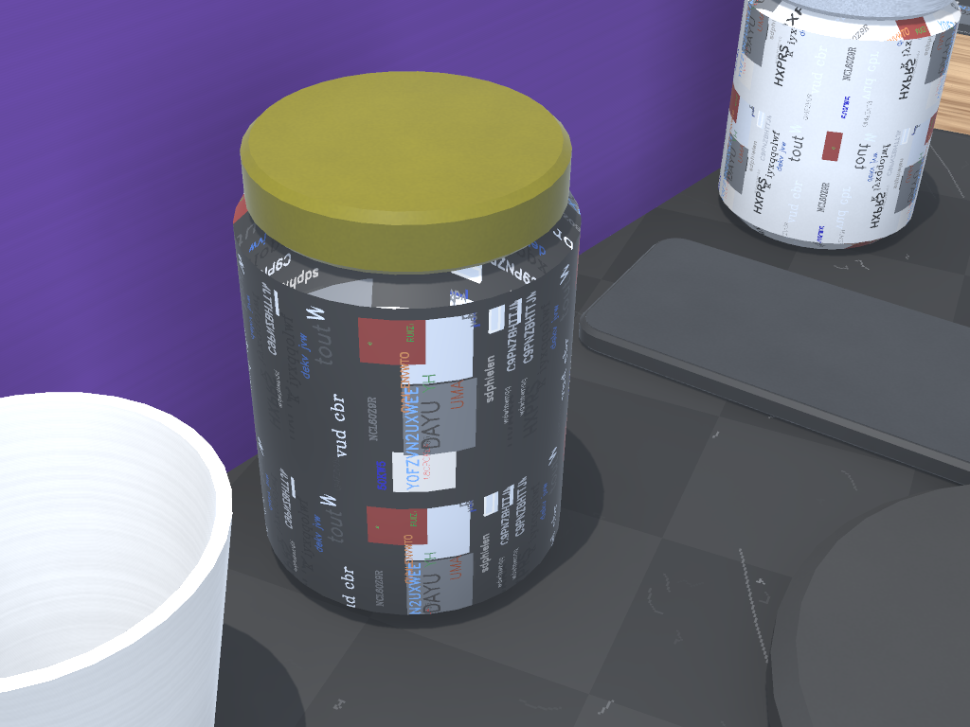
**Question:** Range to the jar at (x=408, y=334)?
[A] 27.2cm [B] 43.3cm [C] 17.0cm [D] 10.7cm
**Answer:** A

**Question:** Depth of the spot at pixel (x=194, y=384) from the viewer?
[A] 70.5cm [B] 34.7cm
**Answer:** B

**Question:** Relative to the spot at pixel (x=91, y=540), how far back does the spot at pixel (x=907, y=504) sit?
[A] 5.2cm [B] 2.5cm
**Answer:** A

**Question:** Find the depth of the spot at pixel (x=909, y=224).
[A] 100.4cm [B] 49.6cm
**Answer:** B

